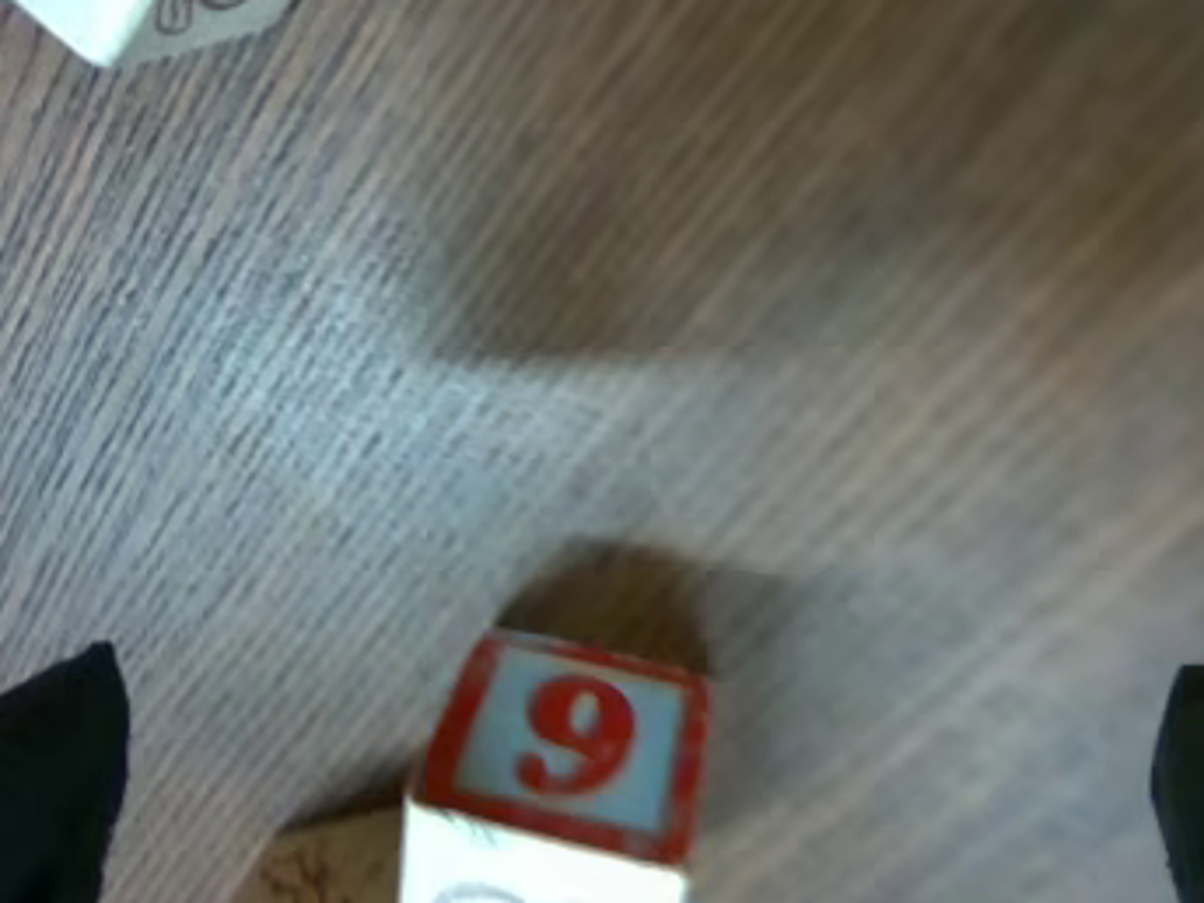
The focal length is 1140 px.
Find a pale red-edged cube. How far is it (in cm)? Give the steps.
Location: (554, 792)
Endpoints: (419, 775), (693, 814)
Size in the image = sqrt((693 - 419)**2 + (814 - 775)**2) = 277 px
Physical size ~ 2.8 cm
Distance = focal length * physical size / size in the image = 1140 * 2.8 / 277 = 11.5 cm
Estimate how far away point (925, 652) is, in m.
0.130
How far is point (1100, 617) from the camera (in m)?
0.125
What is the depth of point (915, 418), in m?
0.120
